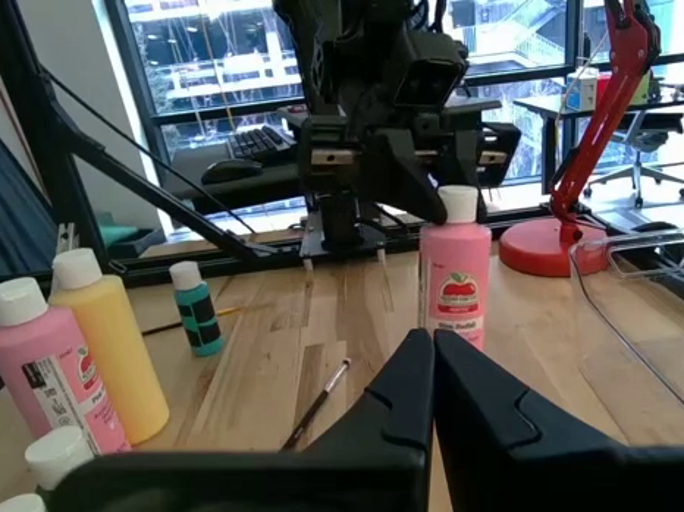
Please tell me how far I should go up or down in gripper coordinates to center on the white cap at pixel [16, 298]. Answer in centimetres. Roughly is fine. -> down: 7 centimetres
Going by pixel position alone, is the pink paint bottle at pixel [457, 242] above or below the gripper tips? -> above
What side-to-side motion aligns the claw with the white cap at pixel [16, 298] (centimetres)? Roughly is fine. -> left: 25 centimetres
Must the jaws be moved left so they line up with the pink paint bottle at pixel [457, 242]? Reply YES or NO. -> NO
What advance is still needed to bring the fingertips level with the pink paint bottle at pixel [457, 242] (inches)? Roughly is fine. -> 8 inches
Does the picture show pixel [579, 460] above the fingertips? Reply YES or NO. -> NO
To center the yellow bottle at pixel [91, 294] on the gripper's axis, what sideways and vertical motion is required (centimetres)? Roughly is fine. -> left: 23 centimetres, down: 9 centimetres
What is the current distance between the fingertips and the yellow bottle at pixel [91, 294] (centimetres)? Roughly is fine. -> 33 centimetres
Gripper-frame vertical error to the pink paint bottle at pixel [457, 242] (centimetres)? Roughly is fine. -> down: 4 centimetres
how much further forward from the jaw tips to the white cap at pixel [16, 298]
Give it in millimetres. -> 173 millimetres
